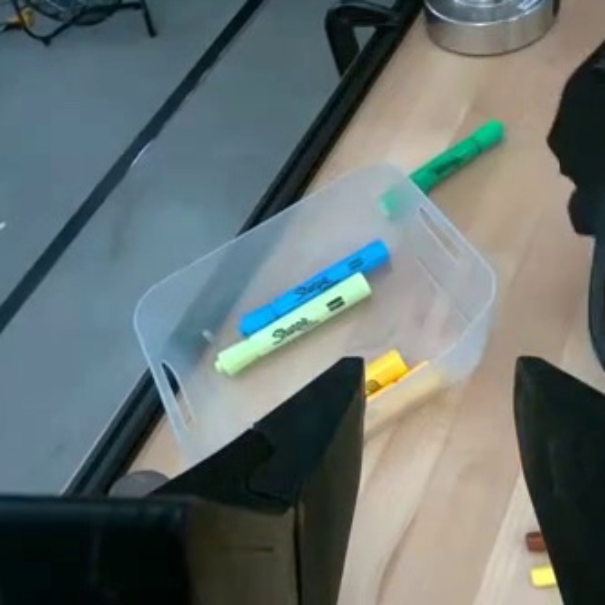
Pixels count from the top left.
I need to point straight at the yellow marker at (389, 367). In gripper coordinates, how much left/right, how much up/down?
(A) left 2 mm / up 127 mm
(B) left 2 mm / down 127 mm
B

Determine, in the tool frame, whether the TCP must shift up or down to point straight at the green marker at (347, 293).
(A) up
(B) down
B

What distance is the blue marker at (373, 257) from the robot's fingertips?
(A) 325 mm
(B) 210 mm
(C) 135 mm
A

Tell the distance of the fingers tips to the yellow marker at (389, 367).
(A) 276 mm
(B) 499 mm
A

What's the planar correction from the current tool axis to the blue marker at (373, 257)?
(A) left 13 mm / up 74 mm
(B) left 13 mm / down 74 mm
B

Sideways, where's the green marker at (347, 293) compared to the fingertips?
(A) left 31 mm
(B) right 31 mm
A

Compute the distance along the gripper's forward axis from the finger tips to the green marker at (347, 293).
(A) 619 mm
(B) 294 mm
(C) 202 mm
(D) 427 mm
B

